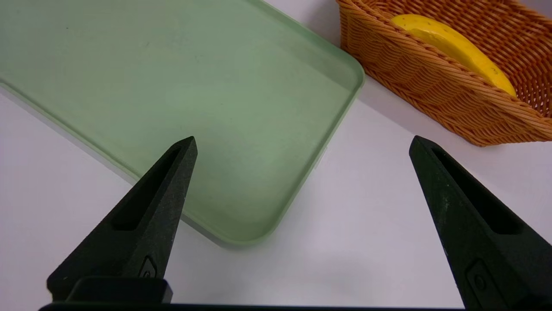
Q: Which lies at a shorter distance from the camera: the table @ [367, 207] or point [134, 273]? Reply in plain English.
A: Point [134, 273] is the nearer one.
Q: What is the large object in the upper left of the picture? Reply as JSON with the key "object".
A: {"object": "green tray"}
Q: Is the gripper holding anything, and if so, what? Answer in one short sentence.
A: The gripper isn't holding anything.
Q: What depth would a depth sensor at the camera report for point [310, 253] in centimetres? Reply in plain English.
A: Estimated at 24.2 centimetres.
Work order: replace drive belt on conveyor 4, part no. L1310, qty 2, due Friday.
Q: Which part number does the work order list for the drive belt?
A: L1310
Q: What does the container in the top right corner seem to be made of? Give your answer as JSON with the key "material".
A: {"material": "wicker"}
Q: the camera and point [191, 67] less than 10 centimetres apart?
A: no
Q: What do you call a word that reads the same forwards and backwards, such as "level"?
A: A palindrome
